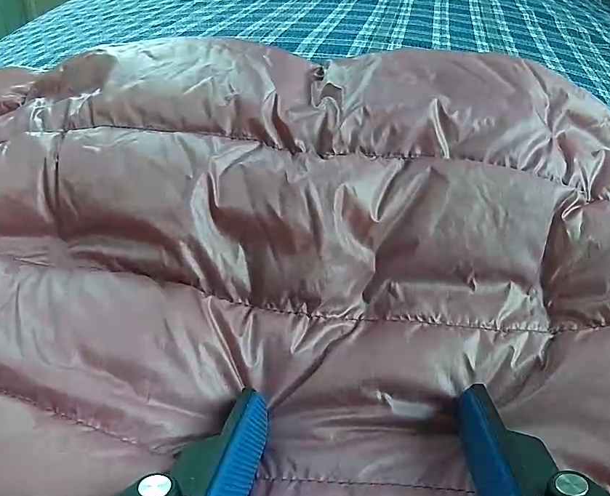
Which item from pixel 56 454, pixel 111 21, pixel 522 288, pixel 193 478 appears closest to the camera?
pixel 193 478

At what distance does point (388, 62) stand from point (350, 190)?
0.261 ft

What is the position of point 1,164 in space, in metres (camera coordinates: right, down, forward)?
(-0.137, -0.040, 0.164)

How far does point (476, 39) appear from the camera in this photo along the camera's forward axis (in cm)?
35.9

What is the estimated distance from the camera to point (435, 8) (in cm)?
43.0

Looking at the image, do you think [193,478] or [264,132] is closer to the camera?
[193,478]

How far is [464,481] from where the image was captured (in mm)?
101

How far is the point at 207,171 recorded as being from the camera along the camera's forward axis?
0.15 metres

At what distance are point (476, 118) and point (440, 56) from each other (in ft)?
0.15

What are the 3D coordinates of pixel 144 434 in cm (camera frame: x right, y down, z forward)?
(-4.7, 5.1, 11.3)

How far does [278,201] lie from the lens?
0.15 m

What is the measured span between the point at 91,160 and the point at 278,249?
0.08m

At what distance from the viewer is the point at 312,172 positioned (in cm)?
15.3

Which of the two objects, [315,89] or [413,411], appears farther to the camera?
[315,89]

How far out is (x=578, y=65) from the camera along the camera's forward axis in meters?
0.33

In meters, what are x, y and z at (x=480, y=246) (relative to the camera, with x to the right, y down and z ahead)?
(0.057, -0.001, 0.139)

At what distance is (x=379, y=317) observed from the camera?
134 mm

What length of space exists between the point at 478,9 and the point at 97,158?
0.46m

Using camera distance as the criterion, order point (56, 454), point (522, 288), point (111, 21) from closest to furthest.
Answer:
point (56, 454) < point (522, 288) < point (111, 21)

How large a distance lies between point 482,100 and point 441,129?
0.03 metres

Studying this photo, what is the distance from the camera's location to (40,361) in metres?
0.12

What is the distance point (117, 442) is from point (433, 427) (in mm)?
91
